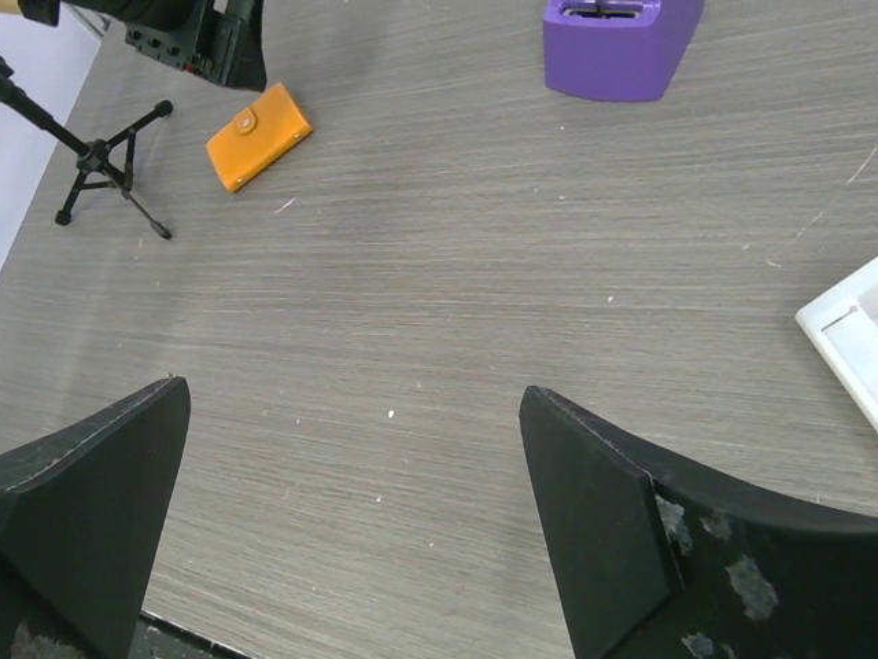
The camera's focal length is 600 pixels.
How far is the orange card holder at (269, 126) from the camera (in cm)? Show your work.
Real size ≈ 10.3 cm
Opposite edges: (216, 168), (296, 106)
Size in the image = sqrt((296 - 216)^2 + (168 - 106)^2) = 101 px
Depth = focal length * real size / size in the image = 600 * 10.3 / 101 = 61.2 cm
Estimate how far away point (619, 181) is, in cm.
42.9
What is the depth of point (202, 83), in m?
0.704
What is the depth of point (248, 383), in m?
0.510
